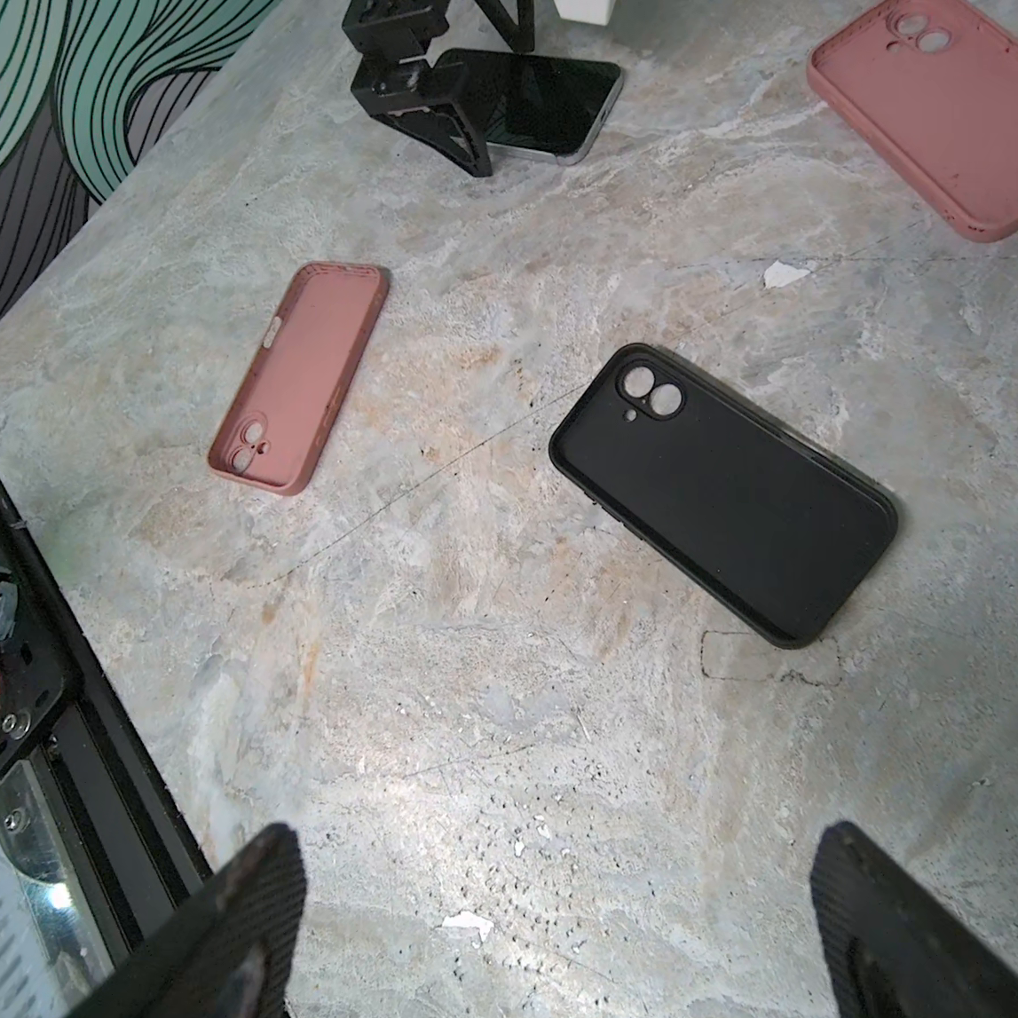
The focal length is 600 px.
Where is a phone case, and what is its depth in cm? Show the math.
Pixel: (773, 525)
Edges: (592, 382), (855, 589)
Size in the image = sqrt((855 - 592)^2 + (589 - 382)^2) = 335 px
True size: about 15.2 cm
Depth = focal length * true size / size in the image = 600 * 15.2 / 335 = 27.2 cm
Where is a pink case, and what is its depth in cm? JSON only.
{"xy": [998, 140], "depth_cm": 28.8}
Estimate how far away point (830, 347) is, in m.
0.284
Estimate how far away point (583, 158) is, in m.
0.372
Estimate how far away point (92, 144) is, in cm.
54.8
